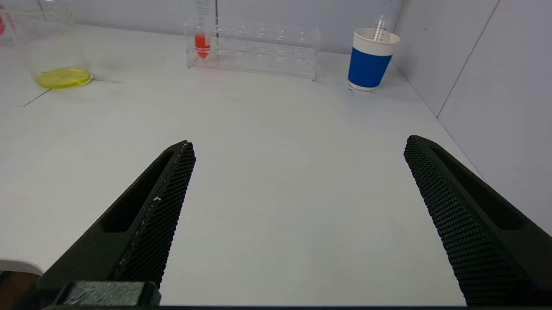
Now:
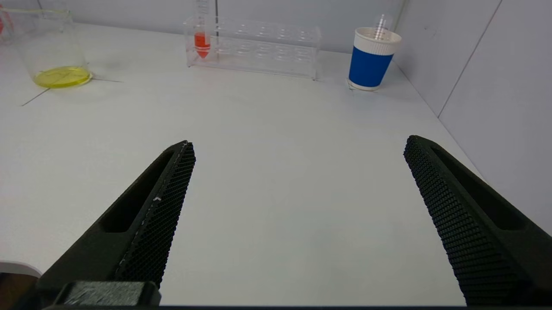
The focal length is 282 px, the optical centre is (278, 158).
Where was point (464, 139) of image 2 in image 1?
[462, 139]
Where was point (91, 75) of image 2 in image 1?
[92, 75]
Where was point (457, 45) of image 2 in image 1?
[455, 46]
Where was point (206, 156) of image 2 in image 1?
[207, 156]
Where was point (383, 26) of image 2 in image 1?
[382, 27]
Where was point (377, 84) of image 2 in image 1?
[377, 85]
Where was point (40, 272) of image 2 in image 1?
[42, 270]
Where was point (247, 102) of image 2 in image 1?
[247, 102]
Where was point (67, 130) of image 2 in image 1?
[68, 130]
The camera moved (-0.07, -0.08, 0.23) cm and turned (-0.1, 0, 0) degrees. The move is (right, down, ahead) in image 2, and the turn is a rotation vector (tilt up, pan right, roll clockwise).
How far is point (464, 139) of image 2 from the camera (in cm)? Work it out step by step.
Match in image 1: (462, 139)
Lens distortion: small
Corrected for the turn = (462, 139) rotated by (0.1, 0, 0) degrees = (462, 139)
Parallax in x = 462 - 464 = -2 px, too small to triangulate
Depth ≈ 38.9 cm
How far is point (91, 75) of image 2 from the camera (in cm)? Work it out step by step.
Match in image 1: (92, 75)
Lens distortion: small
Corrected for the turn = (92, 75) rotated by (0.1, 0, 0) degrees = (92, 74)
Parallax in x = 92 - 91 = 1 px, too small to triangulate
Depth ≈ 44.5 cm
